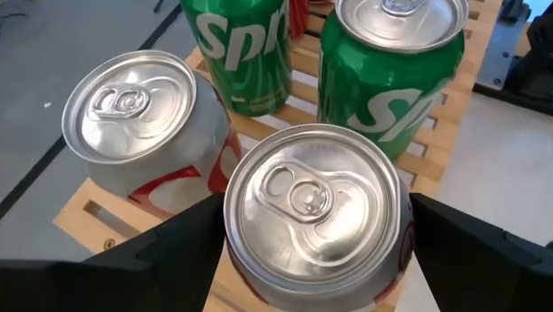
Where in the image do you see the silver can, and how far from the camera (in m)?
[316, 208], 0.086 m

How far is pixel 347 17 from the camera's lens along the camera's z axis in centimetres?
12.6

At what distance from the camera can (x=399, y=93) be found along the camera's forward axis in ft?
0.410

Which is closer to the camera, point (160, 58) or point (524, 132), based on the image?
point (160, 58)

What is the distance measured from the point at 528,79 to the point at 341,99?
389 mm

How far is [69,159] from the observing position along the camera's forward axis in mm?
1427

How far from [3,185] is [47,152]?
24.9 cm

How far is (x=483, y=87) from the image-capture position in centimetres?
41.1

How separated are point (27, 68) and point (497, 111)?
235.1 cm

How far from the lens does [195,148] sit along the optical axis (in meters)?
0.107

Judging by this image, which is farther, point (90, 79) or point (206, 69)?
point (206, 69)

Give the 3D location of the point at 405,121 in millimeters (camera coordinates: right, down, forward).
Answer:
(64, -17, 144)

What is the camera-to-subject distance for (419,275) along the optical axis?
0.329 metres

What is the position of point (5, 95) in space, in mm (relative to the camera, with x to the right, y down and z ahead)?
(-1585, -354, 1691)

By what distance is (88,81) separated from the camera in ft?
0.363

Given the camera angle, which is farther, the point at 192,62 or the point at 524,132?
the point at 524,132

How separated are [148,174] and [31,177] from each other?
1734 millimetres

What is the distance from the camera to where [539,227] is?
33.6 cm
